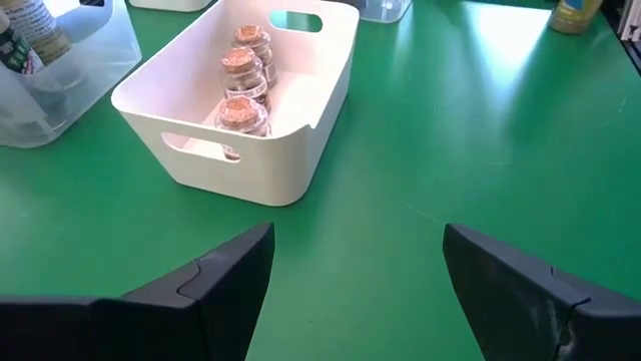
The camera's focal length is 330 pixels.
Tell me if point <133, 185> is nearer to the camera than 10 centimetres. no
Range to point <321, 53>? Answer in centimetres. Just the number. 34.0
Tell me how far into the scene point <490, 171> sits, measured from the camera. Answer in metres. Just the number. 0.277
